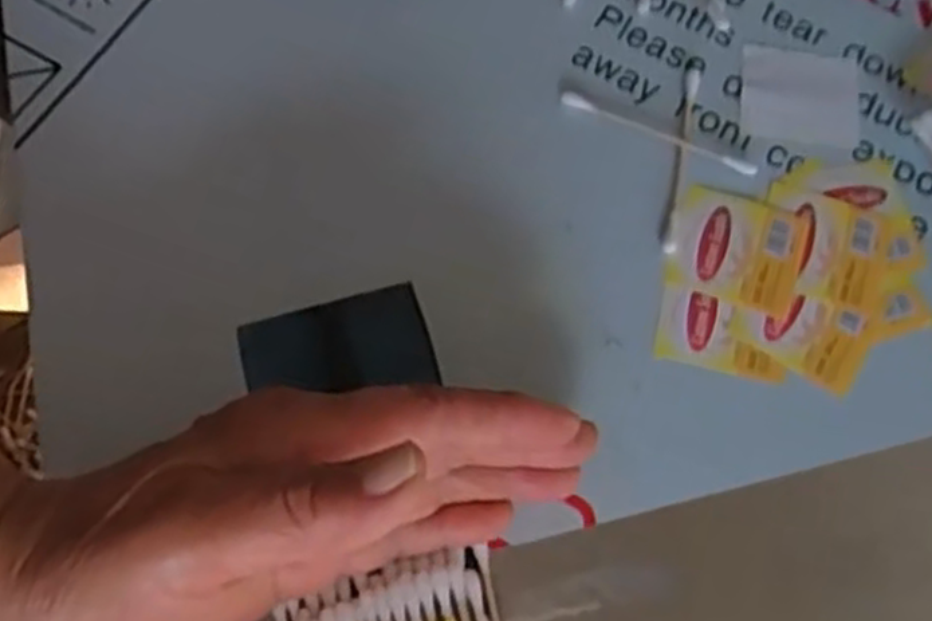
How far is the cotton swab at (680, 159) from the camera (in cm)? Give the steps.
Opposite edges: (694, 62), (667, 255)
Physical span ≈ 6.9 cm
Span in the image = sqrt((694 - 667)^2 + (255 - 62)^2) = 195 px
Focal length ≈ 990 px
Distance = focal length * physical span / span in the image = 990 * 6.9 / 195 = 35.0 cm
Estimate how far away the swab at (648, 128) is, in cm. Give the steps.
Opposite edges: (560, 93), (758, 170)
Physical span ≈ 7.6 cm
Span in the image = sqrt((758 - 560)^2 + (170 - 93)^2) = 212 px
Distance = focal length * physical span / span in the image = 990 * 7.6 / 212 = 35.5 cm
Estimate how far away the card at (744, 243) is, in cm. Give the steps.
Opposite edges: (673, 228), (800, 266)
Physical span ≈ 4.5 cm
Span in the image = sqrt((800 - 673)^2 + (266 - 228)^2) = 133 px
Distance = focal length * physical span / span in the image = 990 * 4.5 / 133 = 33.5 cm
